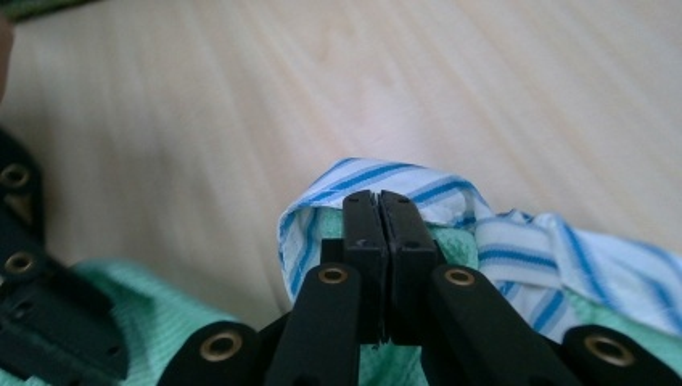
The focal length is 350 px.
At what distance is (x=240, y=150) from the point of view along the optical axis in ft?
0.511

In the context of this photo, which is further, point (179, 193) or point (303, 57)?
point (303, 57)

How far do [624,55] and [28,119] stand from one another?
0.964ft

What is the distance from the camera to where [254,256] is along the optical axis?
0.449 ft

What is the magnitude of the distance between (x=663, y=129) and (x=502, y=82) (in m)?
0.074

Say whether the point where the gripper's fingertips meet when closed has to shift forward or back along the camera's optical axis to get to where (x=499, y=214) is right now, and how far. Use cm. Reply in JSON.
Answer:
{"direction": "forward", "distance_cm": 3.0}

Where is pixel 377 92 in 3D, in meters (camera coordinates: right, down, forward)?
(0.018, -0.048, 0.167)

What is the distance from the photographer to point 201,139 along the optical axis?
15.8 cm

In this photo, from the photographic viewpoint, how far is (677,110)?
163 millimetres

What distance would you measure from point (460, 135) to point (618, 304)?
86 millimetres

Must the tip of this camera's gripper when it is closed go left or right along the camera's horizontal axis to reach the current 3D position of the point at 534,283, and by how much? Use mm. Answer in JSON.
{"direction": "right", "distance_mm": 46}

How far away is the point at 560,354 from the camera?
2.20 inches

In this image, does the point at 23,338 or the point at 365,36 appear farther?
the point at 365,36

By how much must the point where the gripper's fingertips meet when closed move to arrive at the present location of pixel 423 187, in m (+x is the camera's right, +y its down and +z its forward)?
(0.019, -0.008, 0.005)

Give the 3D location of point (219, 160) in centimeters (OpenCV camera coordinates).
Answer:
(-5.3, -1.4, 15.4)

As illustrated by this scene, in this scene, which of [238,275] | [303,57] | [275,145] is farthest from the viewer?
[303,57]

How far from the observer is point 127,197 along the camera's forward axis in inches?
5.81

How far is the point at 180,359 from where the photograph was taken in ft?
0.173

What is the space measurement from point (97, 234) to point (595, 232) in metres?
0.202

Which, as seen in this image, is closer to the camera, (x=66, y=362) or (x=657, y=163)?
(x=66, y=362)

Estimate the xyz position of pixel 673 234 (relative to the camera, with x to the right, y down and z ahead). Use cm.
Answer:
(13.4, 1.7, 14.0)

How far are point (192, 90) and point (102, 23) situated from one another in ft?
0.242

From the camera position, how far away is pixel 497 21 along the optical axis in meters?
0.185

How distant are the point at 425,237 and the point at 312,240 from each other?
5.1 centimetres

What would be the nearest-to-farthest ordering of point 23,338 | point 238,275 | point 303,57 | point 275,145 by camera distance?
point 23,338 < point 238,275 < point 275,145 < point 303,57

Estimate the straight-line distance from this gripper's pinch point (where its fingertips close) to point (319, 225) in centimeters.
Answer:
2.0

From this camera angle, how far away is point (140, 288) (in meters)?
0.116
